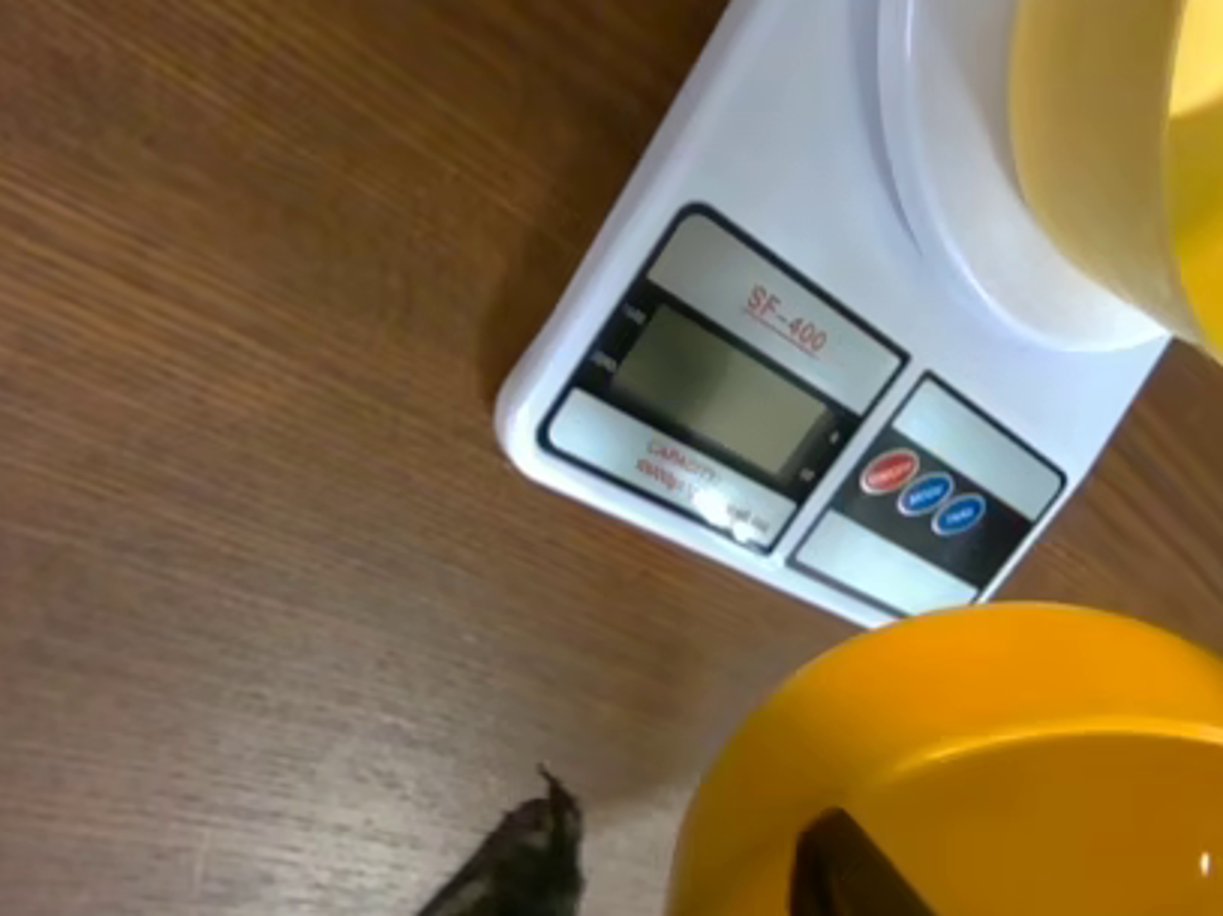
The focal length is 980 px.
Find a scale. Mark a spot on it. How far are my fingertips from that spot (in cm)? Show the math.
Where the fingertips would meet: at (691, 854), depth: about 9.5 cm
Scale: at (824, 385), depth: about 21.2 cm
Ahead = object depth - fingertip depth = 21.2 - 9.5 = 11.7 cm
Right of the fingertips: about 2.8 cm
Down from the fingertips: about -6.1 cm
Total distance = sqrt(ahead^2 + right^2 + down^2) = sqrt(11.7^2 + 2.8^2 + (-6.1)^2) = 13.5 cm
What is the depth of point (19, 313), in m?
0.15
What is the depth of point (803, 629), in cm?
26.7
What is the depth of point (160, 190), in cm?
15.7
